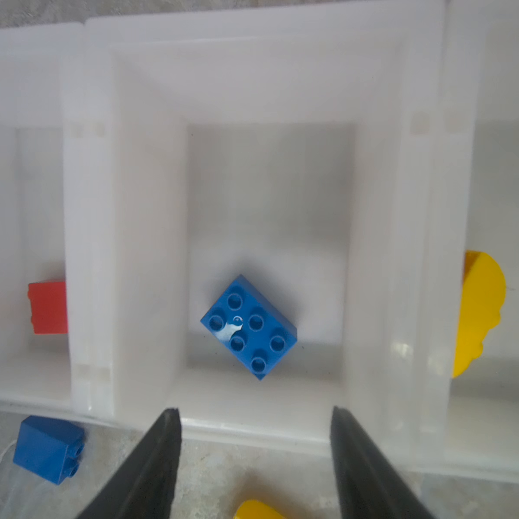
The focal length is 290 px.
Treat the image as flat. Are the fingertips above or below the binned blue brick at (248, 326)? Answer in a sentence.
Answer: The fingertips appear below the binned blue brick at (248, 326) in the image.
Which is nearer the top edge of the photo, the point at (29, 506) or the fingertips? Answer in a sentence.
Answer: The fingertips are closer to the top edge than the point at (29, 506).
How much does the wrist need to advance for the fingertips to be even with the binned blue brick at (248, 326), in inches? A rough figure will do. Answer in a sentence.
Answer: Only counting the approach direction, the binned blue brick at (248, 326) is forward of the fingertip plane by 3 in.
